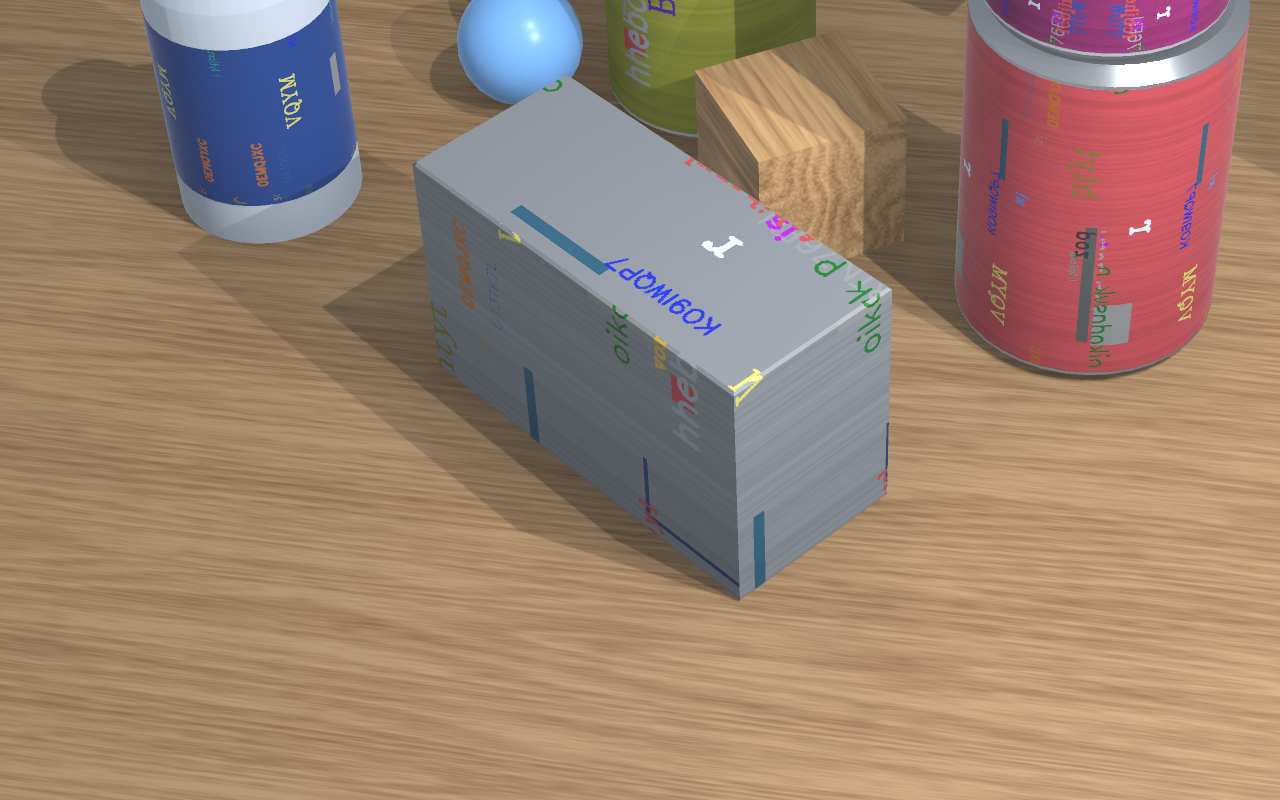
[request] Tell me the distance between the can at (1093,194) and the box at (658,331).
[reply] approx 5.0 inches
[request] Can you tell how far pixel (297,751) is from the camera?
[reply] 27.3 inches.
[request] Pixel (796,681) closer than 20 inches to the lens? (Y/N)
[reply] N
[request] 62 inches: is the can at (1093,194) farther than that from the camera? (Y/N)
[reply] N
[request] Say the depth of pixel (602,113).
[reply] It's 29.5 inches away.
